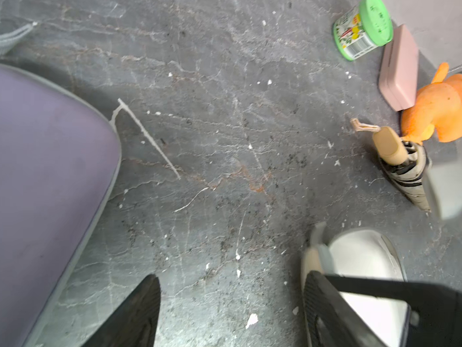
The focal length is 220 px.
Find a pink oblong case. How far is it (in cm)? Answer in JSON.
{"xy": [399, 69], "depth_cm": 37.5}
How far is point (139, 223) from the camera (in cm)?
15.4
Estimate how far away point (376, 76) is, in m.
0.392
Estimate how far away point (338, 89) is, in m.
0.318
